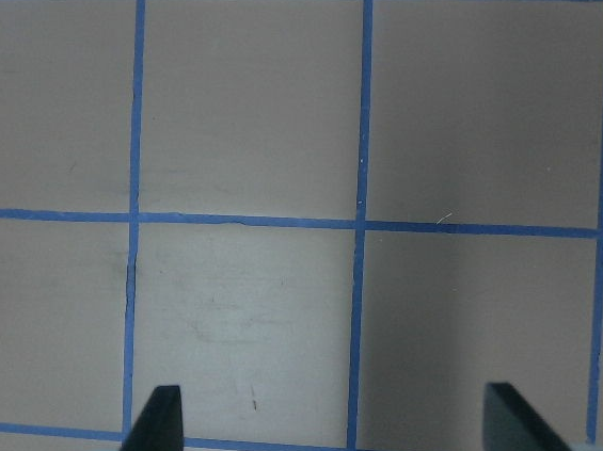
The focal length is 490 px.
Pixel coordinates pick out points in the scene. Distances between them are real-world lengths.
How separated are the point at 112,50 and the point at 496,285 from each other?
473 mm

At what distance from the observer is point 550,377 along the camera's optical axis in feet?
1.666

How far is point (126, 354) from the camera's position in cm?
53.2

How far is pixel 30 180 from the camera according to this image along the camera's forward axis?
53.2 centimetres

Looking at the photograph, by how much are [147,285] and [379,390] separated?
26.9cm

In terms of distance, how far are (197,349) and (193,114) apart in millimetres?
250

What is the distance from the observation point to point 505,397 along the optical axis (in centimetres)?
13.6

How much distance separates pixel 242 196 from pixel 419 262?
0.646 feet

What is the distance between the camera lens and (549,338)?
19.94 inches

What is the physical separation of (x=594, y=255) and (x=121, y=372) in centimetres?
50.8

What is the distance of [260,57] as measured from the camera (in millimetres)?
515

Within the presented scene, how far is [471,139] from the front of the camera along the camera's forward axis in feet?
1.658

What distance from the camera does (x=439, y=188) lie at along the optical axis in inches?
20.03

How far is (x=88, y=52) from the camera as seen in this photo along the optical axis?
0.525 meters

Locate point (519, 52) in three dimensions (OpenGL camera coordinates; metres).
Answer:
(0.221, 0.175, -0.500)

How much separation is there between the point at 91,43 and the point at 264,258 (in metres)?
0.298

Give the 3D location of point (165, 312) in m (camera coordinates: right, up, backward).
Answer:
(-0.145, -0.094, -0.528)

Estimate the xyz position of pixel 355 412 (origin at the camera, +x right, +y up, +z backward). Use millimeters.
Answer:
(57, -195, -520)
